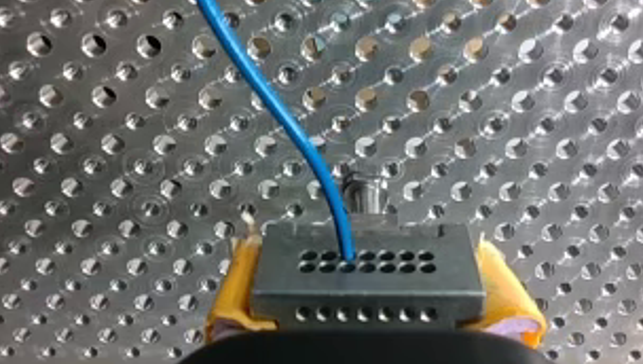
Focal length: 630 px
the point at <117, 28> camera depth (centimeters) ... 24
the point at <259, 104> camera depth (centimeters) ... 25
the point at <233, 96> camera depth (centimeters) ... 25
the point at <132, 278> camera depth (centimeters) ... 29
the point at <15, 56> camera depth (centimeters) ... 25
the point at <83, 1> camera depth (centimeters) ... 23
